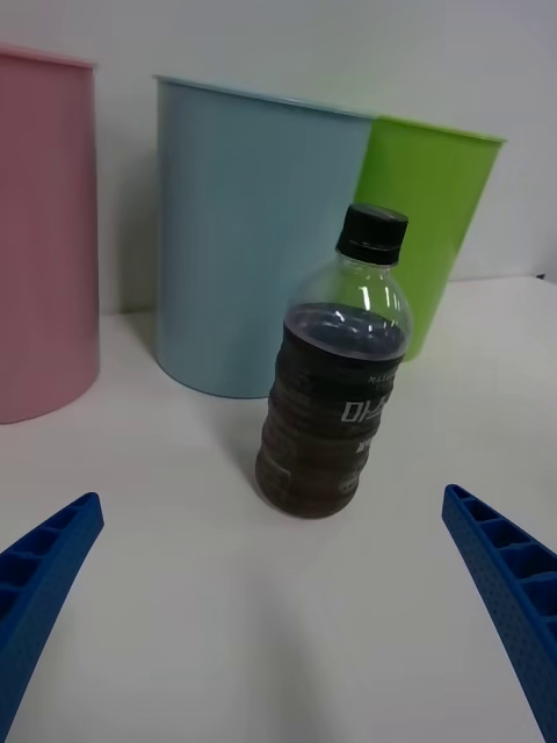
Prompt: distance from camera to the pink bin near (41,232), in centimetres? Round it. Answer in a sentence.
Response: The pink bin near (41,232) has a depth from the camera of 27 cm.

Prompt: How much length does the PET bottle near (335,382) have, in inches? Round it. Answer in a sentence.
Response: The span of the PET bottle near (335,382) along its longest direction is 7 in.

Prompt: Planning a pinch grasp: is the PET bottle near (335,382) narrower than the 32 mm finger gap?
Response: No.

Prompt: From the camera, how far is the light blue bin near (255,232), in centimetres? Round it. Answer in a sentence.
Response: In camera coordinates, the light blue bin near (255,232) has a depth of 31 cm.

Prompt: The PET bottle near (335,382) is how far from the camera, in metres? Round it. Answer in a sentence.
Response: The PET bottle near (335,382) sits 0.23 m from the camera.

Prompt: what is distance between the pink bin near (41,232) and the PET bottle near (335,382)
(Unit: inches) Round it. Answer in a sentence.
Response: The distance from the pink bin near (41,232) to the PET bottle near (335,382) is 8 in.

